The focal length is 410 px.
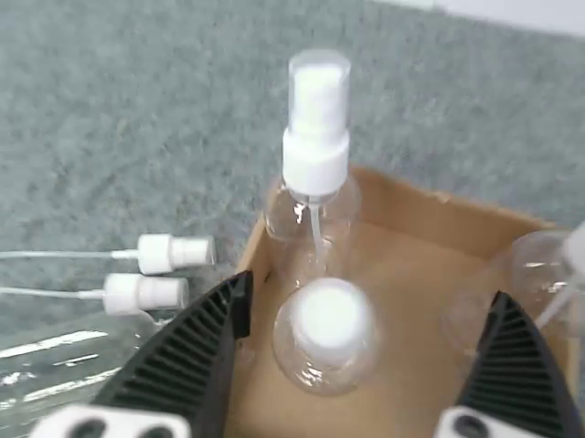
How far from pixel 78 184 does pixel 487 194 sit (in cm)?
32.1

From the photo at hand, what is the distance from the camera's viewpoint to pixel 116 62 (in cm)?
38.6

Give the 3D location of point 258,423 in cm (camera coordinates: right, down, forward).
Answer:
(-2.6, 12.3, 24.8)

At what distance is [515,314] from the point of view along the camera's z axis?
0.347ft

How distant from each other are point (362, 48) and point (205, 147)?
183mm

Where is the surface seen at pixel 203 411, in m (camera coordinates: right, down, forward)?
(-0.020, 0.039, 0.084)

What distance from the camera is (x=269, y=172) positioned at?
0.332 metres

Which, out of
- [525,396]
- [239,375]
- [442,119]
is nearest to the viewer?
[525,396]

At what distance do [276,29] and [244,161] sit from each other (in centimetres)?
15.6

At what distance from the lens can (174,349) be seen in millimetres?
94

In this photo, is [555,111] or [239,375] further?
[555,111]

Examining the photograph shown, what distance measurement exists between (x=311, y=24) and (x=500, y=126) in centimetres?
20.5

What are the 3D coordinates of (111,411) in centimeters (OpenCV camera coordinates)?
(-3.5, 3.5, 7.5)

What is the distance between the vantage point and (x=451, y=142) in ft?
1.141

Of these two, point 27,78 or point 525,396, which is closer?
point 525,396

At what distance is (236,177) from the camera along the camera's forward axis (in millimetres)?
329

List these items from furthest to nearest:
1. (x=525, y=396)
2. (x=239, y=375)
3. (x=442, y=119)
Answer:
(x=442, y=119), (x=239, y=375), (x=525, y=396)

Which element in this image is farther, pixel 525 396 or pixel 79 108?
pixel 79 108

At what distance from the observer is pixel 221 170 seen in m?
0.331

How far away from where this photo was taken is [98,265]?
0.291 meters

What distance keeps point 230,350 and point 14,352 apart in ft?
0.686

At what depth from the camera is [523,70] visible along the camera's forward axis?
382 millimetres

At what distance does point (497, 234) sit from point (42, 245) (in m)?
0.319
